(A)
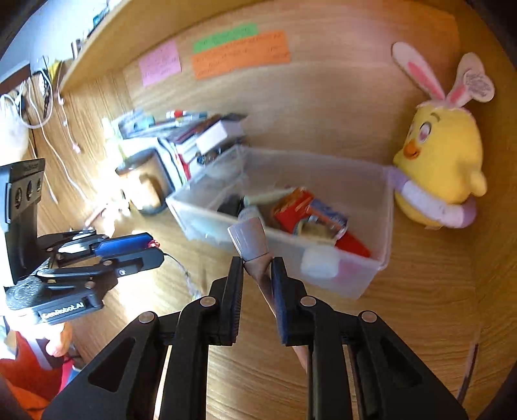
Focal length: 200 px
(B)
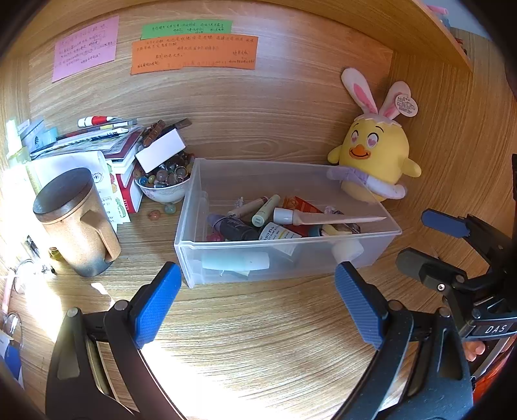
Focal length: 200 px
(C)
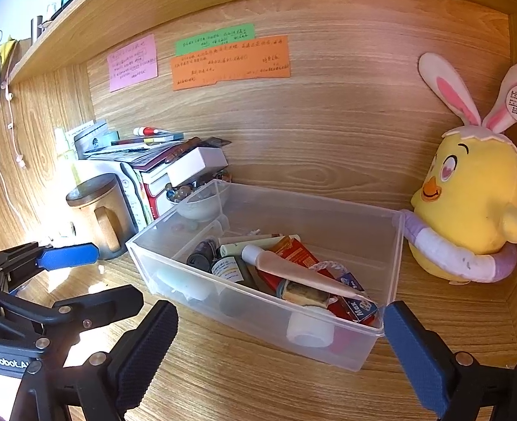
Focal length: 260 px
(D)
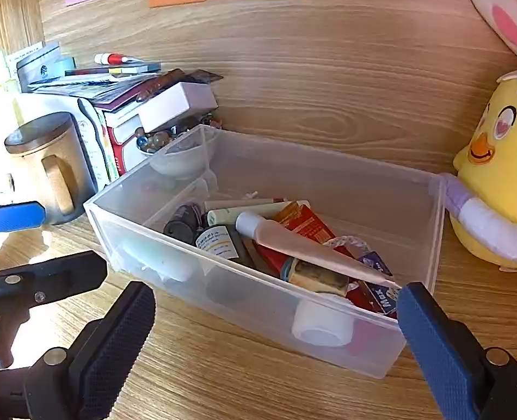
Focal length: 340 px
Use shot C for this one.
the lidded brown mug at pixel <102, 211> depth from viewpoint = 0.310 m.
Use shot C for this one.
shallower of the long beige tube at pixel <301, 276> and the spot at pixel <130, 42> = The long beige tube at pixel <301, 276>.
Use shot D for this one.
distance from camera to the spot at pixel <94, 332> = 0.080 m.
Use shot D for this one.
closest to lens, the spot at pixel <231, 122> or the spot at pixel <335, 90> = The spot at pixel <335, 90>.
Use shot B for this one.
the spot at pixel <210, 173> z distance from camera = 0.292 m.
